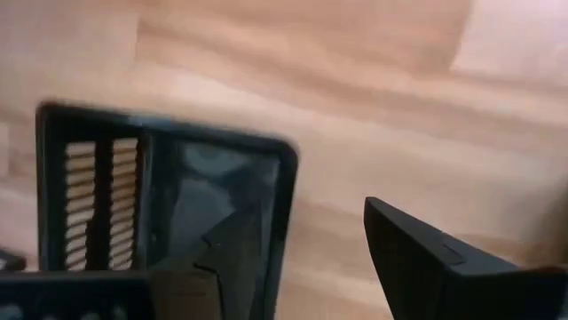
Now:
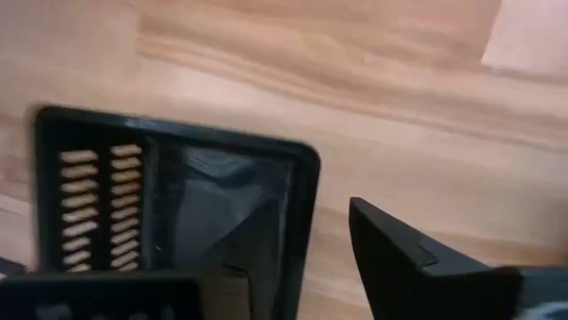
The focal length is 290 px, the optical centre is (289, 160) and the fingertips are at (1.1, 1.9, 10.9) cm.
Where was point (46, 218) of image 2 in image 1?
[46, 209]
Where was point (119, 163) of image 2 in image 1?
[117, 157]
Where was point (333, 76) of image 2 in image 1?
[316, 79]
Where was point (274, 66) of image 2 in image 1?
[263, 68]
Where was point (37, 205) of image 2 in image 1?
[37, 196]
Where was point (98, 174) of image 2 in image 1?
[95, 167]
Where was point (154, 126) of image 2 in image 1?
[149, 121]
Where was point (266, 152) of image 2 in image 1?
[252, 149]
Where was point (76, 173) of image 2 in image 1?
[78, 166]
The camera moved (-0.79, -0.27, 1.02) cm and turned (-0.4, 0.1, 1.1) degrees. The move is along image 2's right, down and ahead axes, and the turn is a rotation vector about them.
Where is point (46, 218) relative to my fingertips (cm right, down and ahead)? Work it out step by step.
In image 1: (46, 209)
Lens distortion: small
Corrected for the turn = (46, 209) rotated by (0.4, -0.1, -1.1) degrees = (46, 212)
Disparity in y = 212 - 218 = -6 px, too small to triangulate
Depth ≈ 11.5 cm
Right of the camera ≈ -9.8 cm
Down from the camera ≈ 2.3 cm
Offset = (right, down, depth) - fingertips = (-9.8, 2.3, 11.5) - (1.1, 1.9, 10.9) = (-10.9, 0.4, 0.6) cm
Is that point where the fingertips would close? no
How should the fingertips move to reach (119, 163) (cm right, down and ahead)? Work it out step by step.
In image 1: (117, 157)
Lens distortion: small
Corrected for the turn = (117, 157) rotated by (0.4, -0.1, -1.1) degrees = (116, 158)
Disparity in y = 158 - 163 = -5 px, too small to triangulate
Depth ≈ 14.3 cm
Right of the camera = (x - centre x) * depth / focal length = (119 - 289) * 14.3 / 290 = -8.4 cm
Down from the camera = (y - centre y) * depth / focal length = (163 - 160) * 14.3 / 290 = 0.1 cm
Offset = (right, down, depth) - fingertips = (-8.4, 0.1, 14.3) - (1.1, 1.9, 10.9) = (-9.5, -1.8, 3.4) cm
Is that point where the fingertips would close? no
